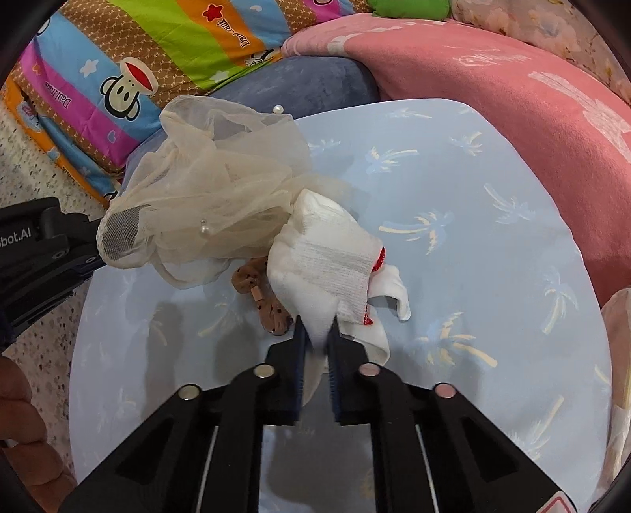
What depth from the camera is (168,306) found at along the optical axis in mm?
200

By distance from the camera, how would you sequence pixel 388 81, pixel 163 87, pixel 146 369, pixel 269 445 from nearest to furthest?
pixel 269 445 → pixel 146 369 → pixel 388 81 → pixel 163 87

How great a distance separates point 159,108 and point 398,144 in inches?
31.05

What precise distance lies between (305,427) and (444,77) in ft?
1.571

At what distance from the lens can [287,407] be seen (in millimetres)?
67

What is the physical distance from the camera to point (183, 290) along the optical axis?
0.203m

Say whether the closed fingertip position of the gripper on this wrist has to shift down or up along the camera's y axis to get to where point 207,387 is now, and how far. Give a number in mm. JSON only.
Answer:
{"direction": "down", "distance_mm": 53}

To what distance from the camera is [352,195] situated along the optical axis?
0.643 ft

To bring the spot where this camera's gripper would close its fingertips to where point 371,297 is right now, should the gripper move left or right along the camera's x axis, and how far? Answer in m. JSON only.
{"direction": "right", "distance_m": 0.030}

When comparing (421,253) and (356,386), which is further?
(421,253)

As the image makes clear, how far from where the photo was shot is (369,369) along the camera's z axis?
79 mm

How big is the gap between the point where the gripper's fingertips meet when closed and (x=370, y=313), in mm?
36

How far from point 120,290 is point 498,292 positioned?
1.300 feet

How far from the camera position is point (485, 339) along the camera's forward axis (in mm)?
115

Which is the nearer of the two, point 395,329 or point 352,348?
point 352,348

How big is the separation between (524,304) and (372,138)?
21.1 centimetres

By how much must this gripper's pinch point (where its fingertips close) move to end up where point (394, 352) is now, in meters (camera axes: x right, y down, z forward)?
(0.043, 0.014, 0.001)

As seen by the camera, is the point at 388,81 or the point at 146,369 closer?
the point at 146,369

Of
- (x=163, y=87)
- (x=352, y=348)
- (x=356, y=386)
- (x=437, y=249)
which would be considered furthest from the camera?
(x=163, y=87)

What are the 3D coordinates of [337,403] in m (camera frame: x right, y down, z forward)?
(0.006, 0.044, 0.069)

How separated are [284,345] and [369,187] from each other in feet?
0.498

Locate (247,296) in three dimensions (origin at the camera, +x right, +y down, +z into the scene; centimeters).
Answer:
(-5.3, 2.3, 17.9)

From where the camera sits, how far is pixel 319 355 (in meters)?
0.113

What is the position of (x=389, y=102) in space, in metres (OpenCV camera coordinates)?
(0.098, -0.220, 0.267)

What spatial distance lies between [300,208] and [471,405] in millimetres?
118

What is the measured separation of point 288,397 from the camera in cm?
7.0

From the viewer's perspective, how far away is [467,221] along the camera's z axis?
155mm
